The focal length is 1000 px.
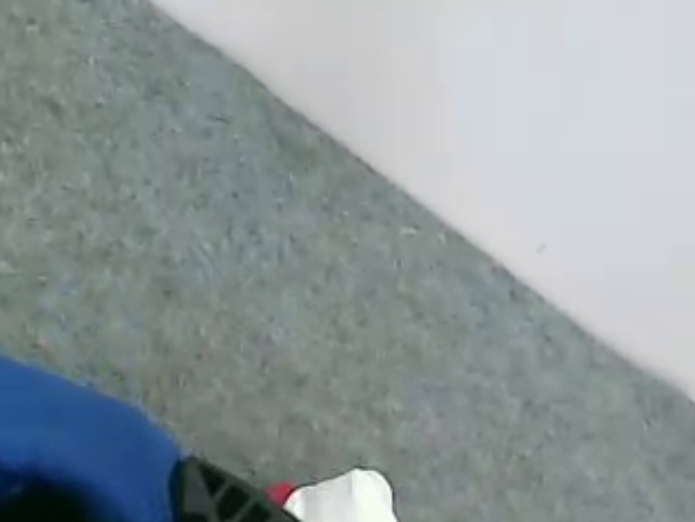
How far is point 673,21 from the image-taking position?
489 mm

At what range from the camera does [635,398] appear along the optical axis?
65.5 centimetres

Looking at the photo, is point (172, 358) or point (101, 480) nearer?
point (101, 480)

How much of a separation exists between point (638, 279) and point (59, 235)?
35.9 centimetres

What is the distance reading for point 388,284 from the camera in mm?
549

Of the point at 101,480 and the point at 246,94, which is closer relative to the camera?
the point at 101,480

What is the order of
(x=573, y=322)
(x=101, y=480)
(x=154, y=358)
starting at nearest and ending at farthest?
(x=101, y=480) < (x=154, y=358) < (x=573, y=322)

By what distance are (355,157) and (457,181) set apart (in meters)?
0.060

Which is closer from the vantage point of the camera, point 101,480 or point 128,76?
point 101,480

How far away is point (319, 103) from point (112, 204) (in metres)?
0.158

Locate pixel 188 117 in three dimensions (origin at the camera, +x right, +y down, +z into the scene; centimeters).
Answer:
(-8.0, -7.2, 50.1)

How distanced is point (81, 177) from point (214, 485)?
1.105 feet

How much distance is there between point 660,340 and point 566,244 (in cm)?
10.4

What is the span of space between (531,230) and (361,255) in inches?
4.63

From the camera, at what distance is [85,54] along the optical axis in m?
0.473

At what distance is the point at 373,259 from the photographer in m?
0.550

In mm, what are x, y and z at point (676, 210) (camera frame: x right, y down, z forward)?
(178, -27, 577)

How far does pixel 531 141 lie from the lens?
1.823 ft

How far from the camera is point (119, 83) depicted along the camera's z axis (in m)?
0.480

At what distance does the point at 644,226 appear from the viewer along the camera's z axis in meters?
0.590

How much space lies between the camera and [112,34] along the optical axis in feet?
1.610

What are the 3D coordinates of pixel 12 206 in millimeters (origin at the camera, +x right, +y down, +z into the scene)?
(-140, -23, 410)

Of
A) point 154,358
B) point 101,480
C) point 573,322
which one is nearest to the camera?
point 101,480
